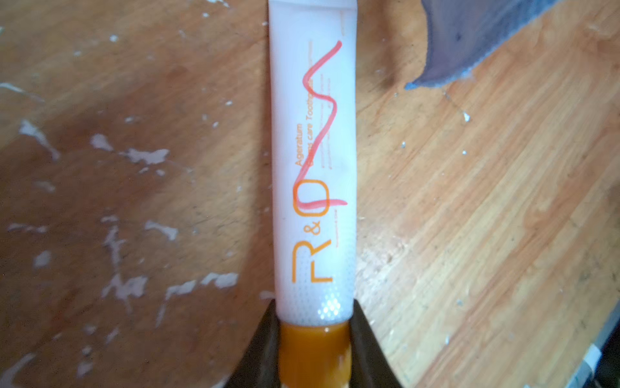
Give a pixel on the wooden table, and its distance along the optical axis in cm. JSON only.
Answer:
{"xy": [486, 235], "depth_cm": 12.7}

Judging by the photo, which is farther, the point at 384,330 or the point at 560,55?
the point at 560,55

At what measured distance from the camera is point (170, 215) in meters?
0.101

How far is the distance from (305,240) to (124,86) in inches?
4.37

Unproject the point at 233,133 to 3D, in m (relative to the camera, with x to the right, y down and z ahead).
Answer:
(-0.039, -0.027, 0.110)

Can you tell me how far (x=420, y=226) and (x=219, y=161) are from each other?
0.112 m

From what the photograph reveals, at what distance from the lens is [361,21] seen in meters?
0.129

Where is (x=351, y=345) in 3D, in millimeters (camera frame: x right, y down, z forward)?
(14, 52, 78)

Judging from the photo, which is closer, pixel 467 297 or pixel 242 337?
pixel 242 337

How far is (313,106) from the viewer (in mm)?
93

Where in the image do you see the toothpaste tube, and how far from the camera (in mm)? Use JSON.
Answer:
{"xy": [314, 235], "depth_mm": 83}

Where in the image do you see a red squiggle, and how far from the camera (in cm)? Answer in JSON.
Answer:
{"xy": [334, 111], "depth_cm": 9.5}

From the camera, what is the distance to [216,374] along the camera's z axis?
97 mm

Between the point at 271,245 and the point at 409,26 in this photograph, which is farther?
the point at 409,26

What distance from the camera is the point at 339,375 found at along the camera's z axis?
7.4 cm

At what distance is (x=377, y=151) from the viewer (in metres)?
0.121

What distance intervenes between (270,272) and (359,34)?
134 mm

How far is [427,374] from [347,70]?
0.486 ft

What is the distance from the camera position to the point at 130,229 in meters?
0.098

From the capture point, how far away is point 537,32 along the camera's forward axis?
151 millimetres
